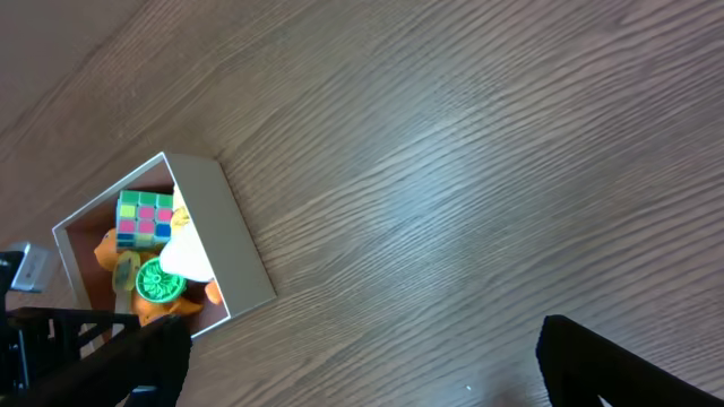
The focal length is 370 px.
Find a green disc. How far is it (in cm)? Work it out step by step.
Pixel: (160, 286)
Opposite edges: (140, 270), (175, 296)
Apparent size = √((175 - 140)² + (296 - 270)²) = 44 px
Actual size ≈ 5.0 cm
Distance from the camera = focal length · actual size / apparent size = 370 · 5.0 / 44 = 42.0 cm
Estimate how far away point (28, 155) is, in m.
0.585
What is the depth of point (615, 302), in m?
0.341
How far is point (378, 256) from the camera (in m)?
0.410
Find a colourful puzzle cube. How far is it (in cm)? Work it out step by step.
Pixel: (144, 210)
Opposite edges: (144, 192), (144, 249)
Apparent size = 249 - 192 = 57 px
Actual size ≈ 6.7 cm
Distance from the camera = focal length · actual size / apparent size = 370 · 6.7 / 57 = 43.5 cm
